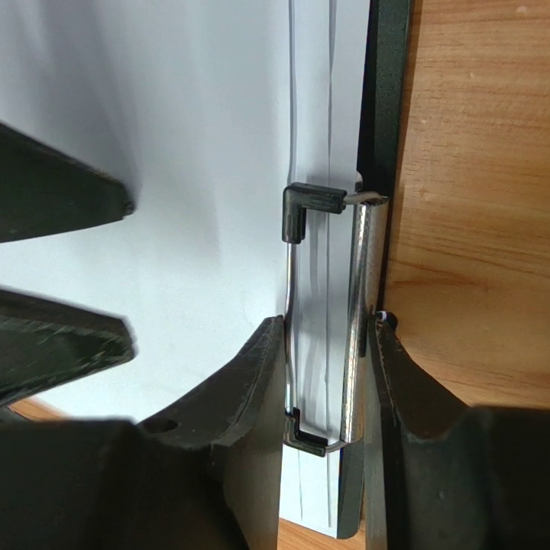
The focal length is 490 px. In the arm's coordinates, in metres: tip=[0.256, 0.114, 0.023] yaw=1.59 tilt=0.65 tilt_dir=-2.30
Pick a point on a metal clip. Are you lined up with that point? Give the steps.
Metal clip: pixel (362, 264)
Where the gripper would land if it went straight down: (329, 321)
Gap right in the image: about 0.011 m
Gap up in the image: about 0.023 m
Image right, in the arm's axes = (cos(yaw), sin(yaw)) = (cos(1.59), sin(1.59)) = (-0.019, 1.000)
Image up, in the arm's axes = (-sin(yaw), cos(yaw)) = (-1.000, -0.019)
Move = gap right * image right + gap up * image up = 0.011 * (-0.019, 1.000) + 0.023 * (-1.000, -0.019) = (-0.023, 0.011) m
Goal = tip + move = (0.256, 0.114) + (-0.023, 0.011) = (0.233, 0.125) m
Distance to move = sqrt((-0.023)^2 + 0.011^2) = 0.025 m
Lined up (within 0.02 m)? 0.025 >= 0.02, so no
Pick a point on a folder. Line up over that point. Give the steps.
Folder: pixel (389, 103)
Where the gripper would land if it went straight down: (329, 321)
Gap right in the image: about 0.015 m
Gap up in the image: about 0.066 m
Image right, in the arm's axes = (cos(yaw), sin(yaw)) = (cos(1.59), sin(1.59)) = (-0.019, 1.000)
Image up, in the arm's axes = (-sin(yaw), cos(yaw)) = (-1.000, -0.019)
Move = gap right * image right + gap up * image up = 0.015 * (-0.019, 1.000) + 0.066 * (-1.000, -0.019) = (-0.066, 0.014) m
Goal = tip + move = (0.256, 0.114) + (-0.066, 0.014) = (0.190, 0.128) m
Distance to move = sqrt((-0.066)^2 + 0.014^2) = 0.067 m
Lined up to begin with (within 0.02 m)? 0.067 >= 0.02, so no
